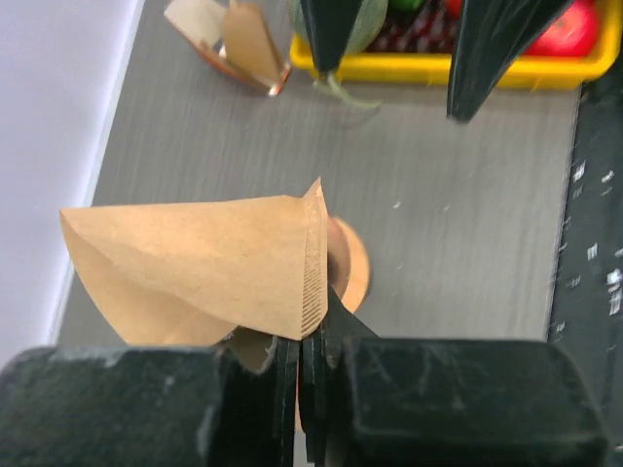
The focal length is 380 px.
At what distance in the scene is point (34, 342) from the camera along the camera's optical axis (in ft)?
2.024

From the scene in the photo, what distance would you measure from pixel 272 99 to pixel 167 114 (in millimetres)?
187

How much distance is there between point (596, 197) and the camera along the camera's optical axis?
0.432 metres

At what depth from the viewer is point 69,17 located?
591mm

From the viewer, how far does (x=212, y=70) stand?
2.029ft

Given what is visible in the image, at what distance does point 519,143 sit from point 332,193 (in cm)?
24.1

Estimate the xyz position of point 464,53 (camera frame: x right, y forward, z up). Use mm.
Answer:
(59, 147, 71)

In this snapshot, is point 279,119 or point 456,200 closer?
point 456,200

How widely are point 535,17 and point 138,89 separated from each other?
26.08 inches

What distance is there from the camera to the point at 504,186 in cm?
46.3

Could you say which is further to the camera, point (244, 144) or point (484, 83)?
point (244, 144)

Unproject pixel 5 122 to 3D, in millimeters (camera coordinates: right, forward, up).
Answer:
(-429, 528, 158)

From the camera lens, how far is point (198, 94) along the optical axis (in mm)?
620

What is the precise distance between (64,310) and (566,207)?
75.2 centimetres

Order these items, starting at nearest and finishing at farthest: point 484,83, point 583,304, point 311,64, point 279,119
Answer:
point 484,83 < point 583,304 < point 311,64 < point 279,119

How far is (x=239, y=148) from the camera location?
1.907 feet

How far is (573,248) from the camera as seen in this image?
43.1 cm

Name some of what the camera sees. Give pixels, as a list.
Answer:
- coffee filter [205, 257]
